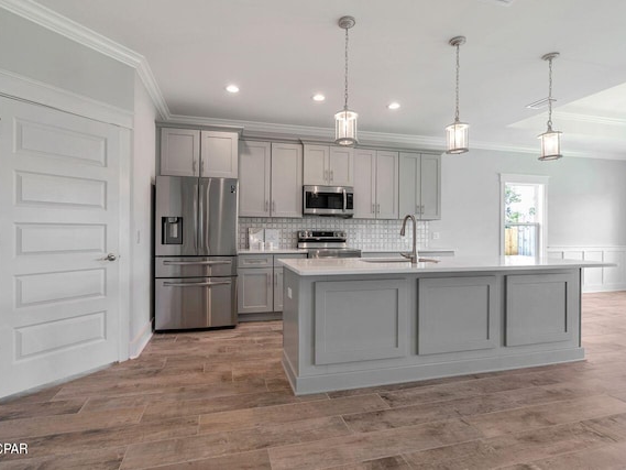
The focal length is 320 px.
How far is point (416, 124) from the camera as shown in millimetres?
4716

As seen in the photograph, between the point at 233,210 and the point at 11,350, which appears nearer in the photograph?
the point at 11,350

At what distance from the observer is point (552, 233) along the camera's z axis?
611 centimetres

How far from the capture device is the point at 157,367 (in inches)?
104

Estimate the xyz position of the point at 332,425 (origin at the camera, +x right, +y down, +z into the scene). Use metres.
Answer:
(0.11, 1.11, 1.87)

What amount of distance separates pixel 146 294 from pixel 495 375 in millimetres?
3353

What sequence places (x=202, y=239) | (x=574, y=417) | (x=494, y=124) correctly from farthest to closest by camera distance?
(x=494, y=124) → (x=202, y=239) → (x=574, y=417)

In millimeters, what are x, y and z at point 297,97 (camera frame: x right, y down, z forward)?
(-186, -1586, 3698)

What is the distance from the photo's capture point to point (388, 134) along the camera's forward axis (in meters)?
5.12

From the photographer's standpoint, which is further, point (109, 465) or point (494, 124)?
point (494, 124)

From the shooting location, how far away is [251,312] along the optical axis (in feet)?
13.4

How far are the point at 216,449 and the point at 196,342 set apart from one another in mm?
1817

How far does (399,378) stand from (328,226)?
285 centimetres

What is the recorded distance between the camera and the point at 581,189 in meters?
6.27

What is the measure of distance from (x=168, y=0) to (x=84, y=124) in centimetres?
114

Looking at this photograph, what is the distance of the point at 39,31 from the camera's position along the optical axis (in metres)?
2.20

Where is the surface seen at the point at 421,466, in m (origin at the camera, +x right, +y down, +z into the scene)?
(0.52, 1.11, 1.57)

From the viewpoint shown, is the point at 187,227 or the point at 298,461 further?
the point at 187,227

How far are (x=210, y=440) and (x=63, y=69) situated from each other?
2.76 m

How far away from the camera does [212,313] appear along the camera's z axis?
3731 millimetres

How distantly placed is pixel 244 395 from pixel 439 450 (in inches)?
48.7

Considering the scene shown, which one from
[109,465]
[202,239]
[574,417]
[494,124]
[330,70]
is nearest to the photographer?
[109,465]

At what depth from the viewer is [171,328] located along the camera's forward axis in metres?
3.59
